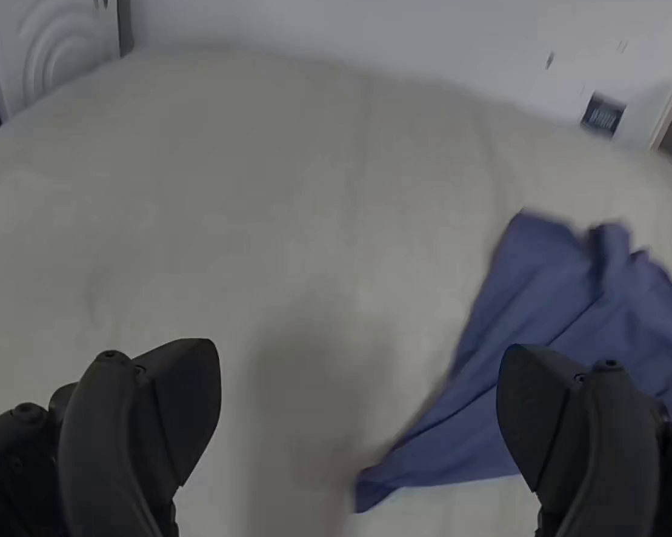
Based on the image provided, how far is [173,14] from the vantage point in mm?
936

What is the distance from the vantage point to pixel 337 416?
0.30m

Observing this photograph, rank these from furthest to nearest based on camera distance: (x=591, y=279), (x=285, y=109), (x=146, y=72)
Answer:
(x=146, y=72), (x=285, y=109), (x=591, y=279)

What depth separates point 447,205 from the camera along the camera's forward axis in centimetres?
51.6

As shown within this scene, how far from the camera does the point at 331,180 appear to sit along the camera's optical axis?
531 millimetres

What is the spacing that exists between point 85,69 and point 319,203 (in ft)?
3.35

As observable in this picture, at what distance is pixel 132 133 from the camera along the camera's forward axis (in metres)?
0.57

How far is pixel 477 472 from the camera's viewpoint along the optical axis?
10.62 inches

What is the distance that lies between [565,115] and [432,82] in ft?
1.74

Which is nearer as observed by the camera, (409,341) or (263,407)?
(263,407)

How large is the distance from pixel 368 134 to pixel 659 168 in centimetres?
105.1

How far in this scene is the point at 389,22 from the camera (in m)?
0.88

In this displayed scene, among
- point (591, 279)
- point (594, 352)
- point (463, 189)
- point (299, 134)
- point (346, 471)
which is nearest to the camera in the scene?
point (346, 471)

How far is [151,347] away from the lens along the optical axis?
319mm

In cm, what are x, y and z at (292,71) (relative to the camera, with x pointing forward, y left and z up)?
(89.3, 13.8, 57.4)

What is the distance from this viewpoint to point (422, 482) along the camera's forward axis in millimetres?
265

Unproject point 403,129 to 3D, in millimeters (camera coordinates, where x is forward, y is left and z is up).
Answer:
(696, -148, 303)

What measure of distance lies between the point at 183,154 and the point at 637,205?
3.235 feet

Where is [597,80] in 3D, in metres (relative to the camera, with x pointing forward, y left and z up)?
(0.848, -0.942, 0.629)

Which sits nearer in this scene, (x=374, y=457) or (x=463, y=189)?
(x=374, y=457)

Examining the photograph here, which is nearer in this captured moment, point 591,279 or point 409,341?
point 409,341

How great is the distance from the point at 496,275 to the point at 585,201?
37.1 cm

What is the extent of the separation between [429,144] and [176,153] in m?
0.50
